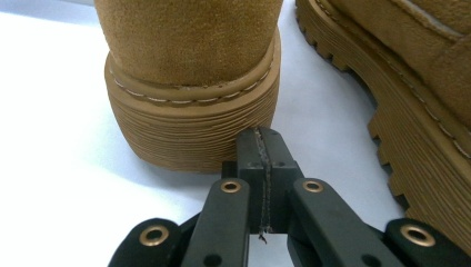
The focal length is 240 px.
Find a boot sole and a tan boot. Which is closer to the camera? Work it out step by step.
Boot sole: at (424, 148), depth ≈ 9.9 cm
Tan boot: at (191, 68), depth ≈ 7.9 cm
Depths: 7.9 < 9.9
Closer to the camera: tan boot
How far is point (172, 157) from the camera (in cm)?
9.0
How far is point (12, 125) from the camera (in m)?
0.147
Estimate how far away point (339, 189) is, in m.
0.124
